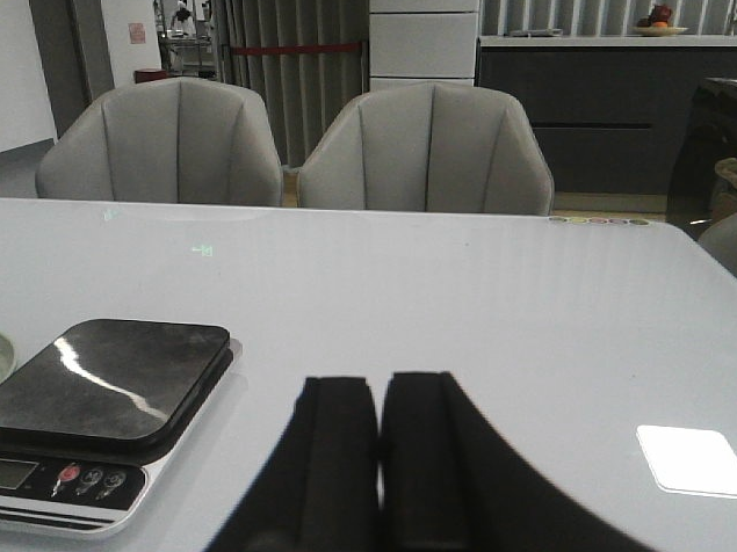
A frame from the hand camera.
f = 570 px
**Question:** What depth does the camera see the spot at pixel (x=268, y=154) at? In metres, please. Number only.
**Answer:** 1.113

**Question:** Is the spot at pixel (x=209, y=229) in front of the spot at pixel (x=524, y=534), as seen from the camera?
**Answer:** No

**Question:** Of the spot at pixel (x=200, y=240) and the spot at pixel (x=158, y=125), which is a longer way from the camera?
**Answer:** spot at pixel (x=158, y=125)

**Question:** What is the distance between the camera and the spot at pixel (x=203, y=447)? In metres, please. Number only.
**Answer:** 0.404

